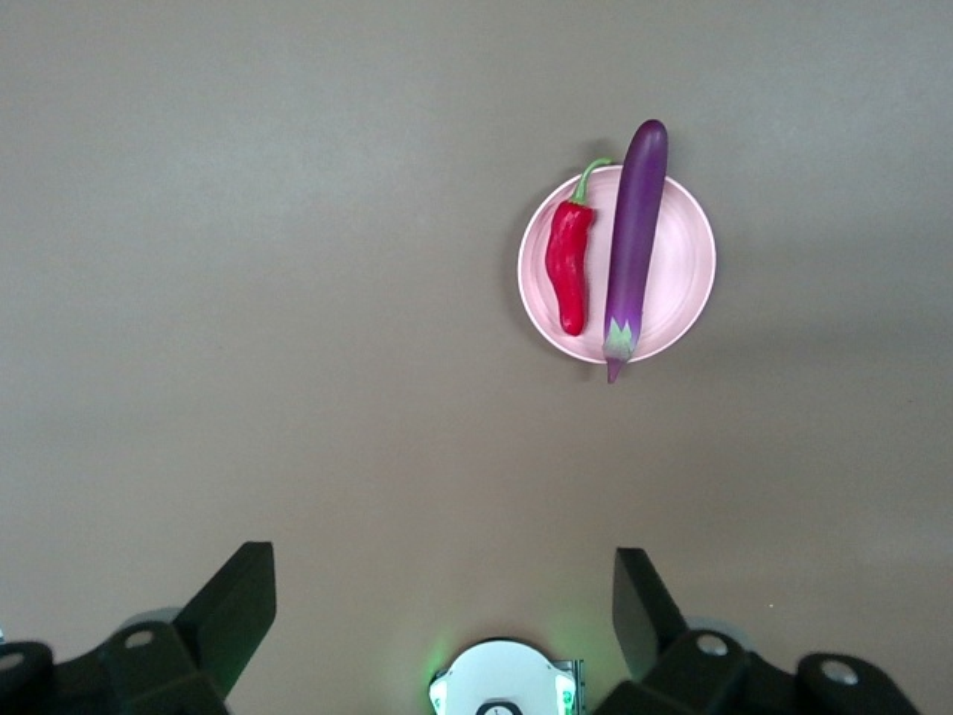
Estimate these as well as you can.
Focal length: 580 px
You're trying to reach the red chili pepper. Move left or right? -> Right.
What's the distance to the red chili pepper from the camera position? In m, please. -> About 0.547 m.
